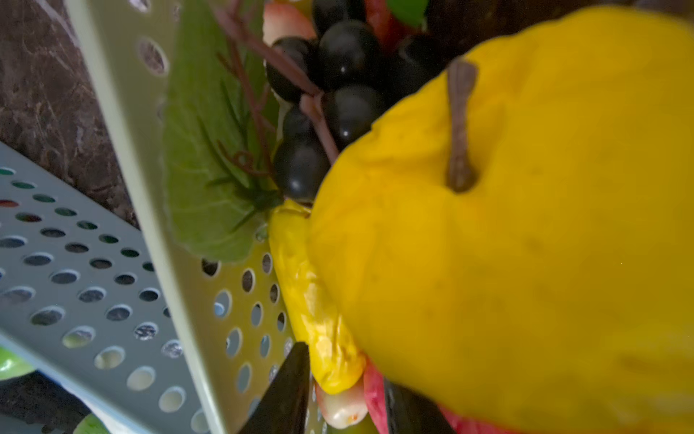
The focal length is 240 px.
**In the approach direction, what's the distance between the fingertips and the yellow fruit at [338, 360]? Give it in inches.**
Approximately 0.5 in

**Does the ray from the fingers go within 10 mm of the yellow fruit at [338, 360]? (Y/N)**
N

